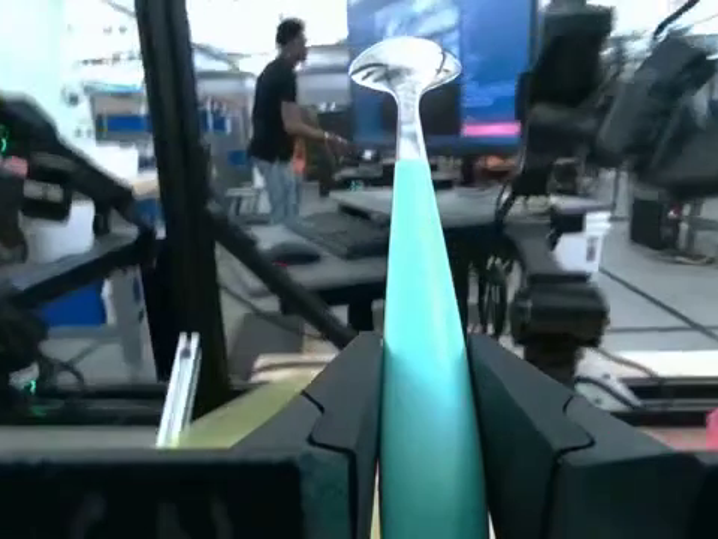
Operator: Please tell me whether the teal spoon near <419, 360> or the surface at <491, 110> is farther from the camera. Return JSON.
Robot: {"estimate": "surface at <491, 110>"}
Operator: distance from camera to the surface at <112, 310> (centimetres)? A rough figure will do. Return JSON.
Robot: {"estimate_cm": 188}
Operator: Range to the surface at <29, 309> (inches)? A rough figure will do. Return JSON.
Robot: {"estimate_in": 21}
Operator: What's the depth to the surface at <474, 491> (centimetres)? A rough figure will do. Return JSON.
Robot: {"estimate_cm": 8}
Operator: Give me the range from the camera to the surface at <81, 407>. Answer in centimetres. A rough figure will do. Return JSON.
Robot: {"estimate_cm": 54}
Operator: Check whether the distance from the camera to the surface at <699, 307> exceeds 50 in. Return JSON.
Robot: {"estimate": true}
